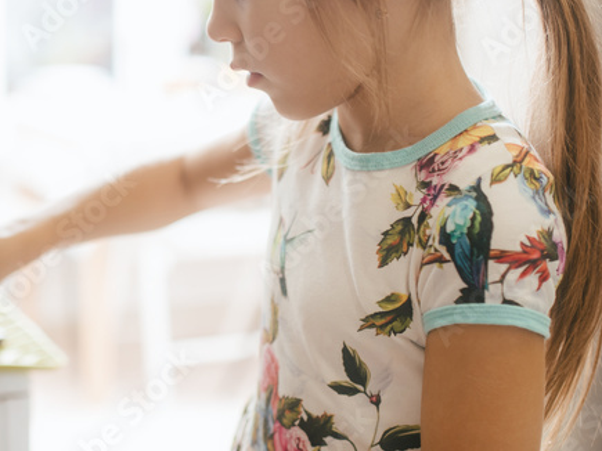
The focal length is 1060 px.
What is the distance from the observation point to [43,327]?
3.32 m

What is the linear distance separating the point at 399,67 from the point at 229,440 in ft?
6.90

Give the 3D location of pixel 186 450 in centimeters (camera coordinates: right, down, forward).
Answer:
(-29, 57, 266)

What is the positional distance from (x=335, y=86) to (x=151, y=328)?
2.29m

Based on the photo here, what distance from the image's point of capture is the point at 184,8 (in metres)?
3.46

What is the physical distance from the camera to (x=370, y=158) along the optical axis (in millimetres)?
766

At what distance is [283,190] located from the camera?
872mm

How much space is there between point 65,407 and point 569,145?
2309 mm

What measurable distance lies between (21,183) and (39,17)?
0.70 m

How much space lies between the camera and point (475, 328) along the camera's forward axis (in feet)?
2.18

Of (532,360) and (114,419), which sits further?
(114,419)

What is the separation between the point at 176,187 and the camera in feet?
3.23

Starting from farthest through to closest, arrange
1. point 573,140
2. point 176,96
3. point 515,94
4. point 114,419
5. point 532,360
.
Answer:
point 176,96
point 114,419
point 515,94
point 573,140
point 532,360

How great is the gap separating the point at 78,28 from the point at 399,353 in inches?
114

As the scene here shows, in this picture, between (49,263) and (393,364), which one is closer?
(393,364)

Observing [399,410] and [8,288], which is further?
[8,288]

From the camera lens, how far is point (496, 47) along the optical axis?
1.41m

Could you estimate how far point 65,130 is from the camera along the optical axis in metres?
2.92

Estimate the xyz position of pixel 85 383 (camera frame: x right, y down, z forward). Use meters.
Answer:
(-0.62, 0.46, 3.03)

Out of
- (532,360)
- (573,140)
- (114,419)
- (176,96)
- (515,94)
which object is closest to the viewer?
(532,360)

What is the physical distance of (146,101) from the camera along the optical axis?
134 inches

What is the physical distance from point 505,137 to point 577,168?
0.09 metres

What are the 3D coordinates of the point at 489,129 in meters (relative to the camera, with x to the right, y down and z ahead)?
(0.12, -0.06, 0.73)
